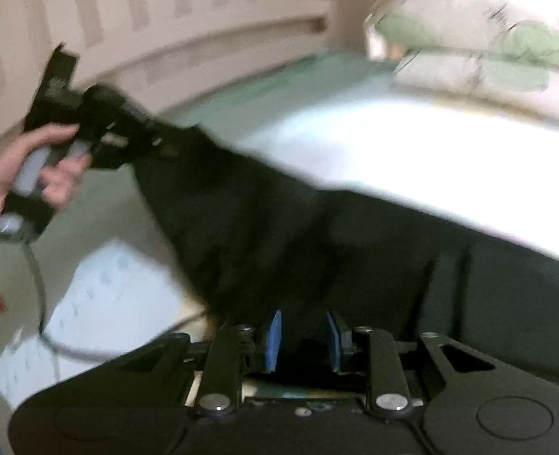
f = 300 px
Operator: Guess how far the surface at column 530, row 322 is from the lens. (in cm) Just the number.
Robot: 14.6
Operator: Farther one, the surface at column 457, row 16 or the surface at column 125, row 247?
Robot: surface at column 457, row 16
Operator: Along the viewing direction, how far away is the surface at column 63, row 282? (in cm) Just the number.
Robot: 32.5
Operator: Estimate the camera's range to the surface at column 175, row 154. (in cm) Just the number.
Robot: 30.1
Operator: How do the surface at column 367, row 184 and the surface at column 431, row 100 compare, which is closer to the camera?
Robot: surface at column 367, row 184
